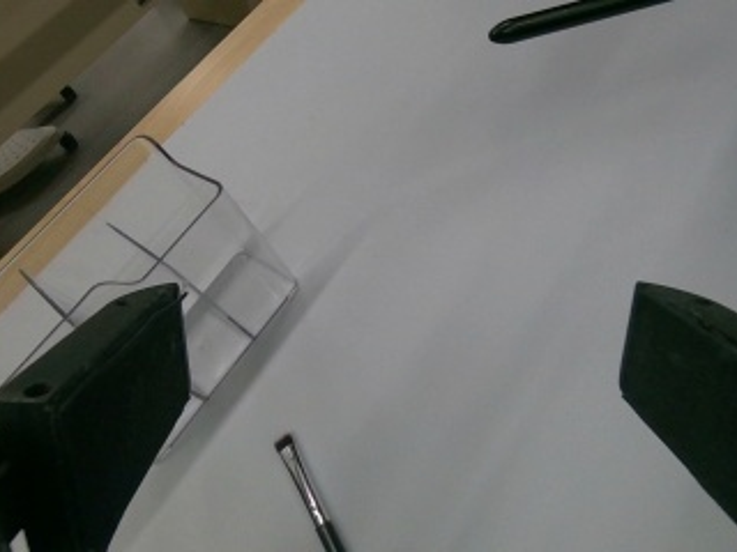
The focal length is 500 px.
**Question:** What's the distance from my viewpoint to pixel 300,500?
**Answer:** It's roughly 8.9 inches from the lens.

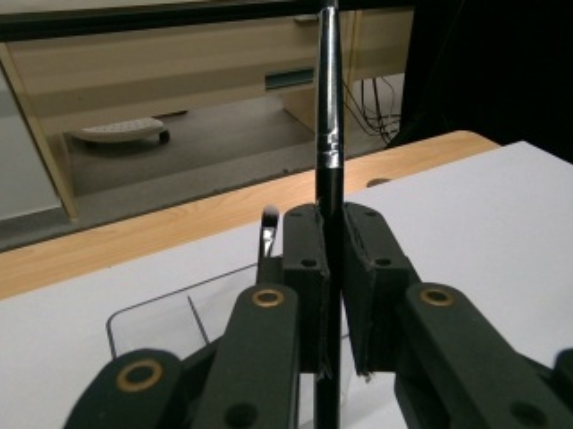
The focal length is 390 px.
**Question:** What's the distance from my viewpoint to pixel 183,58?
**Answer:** It's roughly 51.4 inches from the lens.

